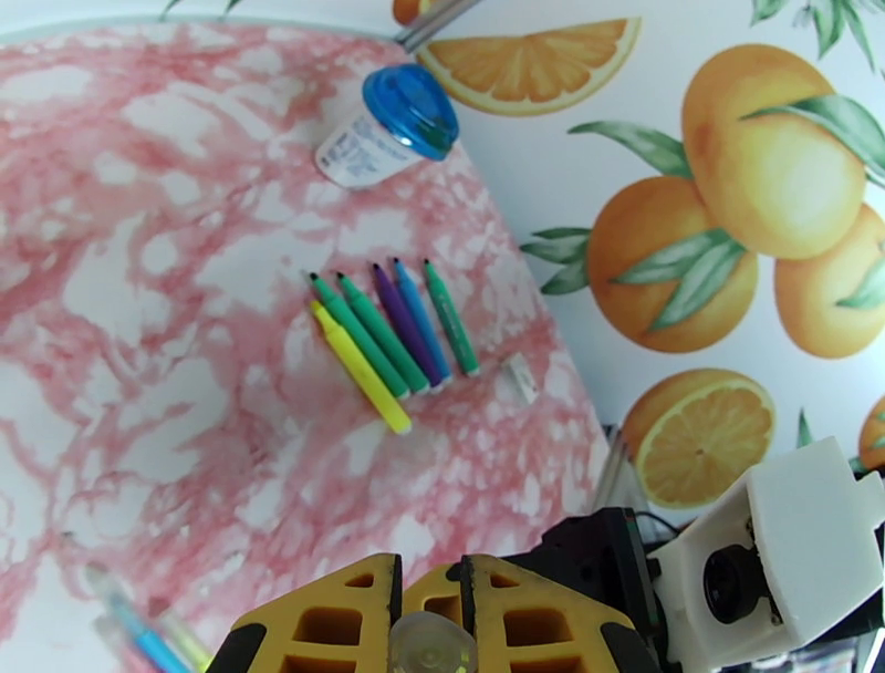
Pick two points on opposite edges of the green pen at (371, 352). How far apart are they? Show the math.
True size: about 12.1 cm
Endpoints: (311, 273), (405, 397)
Size in the image = sqrt((405 - 311)^2 + (397 - 273)^2) = 156 px
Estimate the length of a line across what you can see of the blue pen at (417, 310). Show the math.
True size: about 12.1 cm
Endpoints: (395, 258), (447, 381)
Size in the image = sqrt((447 - 395)^2 + (381 - 258)^2) = 134 px
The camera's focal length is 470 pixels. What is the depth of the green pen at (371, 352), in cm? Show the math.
Depth = focal length * true size / size in the image = 470 * 12.1 / 156 = 36.5 cm
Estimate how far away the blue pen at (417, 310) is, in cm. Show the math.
Depth = focal length * true size / size in the image = 470 * 12.1 / 134 = 42.4 cm
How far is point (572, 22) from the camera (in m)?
0.52
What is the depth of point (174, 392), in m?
0.24
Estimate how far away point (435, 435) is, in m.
0.41
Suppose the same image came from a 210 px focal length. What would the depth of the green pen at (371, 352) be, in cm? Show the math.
Depth = focal length * true size / size in the image = 210 * 12.1 / 156 = 16.3 cm
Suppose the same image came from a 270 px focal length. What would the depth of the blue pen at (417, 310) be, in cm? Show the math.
Depth = focal length * true size / size in the image = 270 * 12.1 / 134 = 24.4 cm
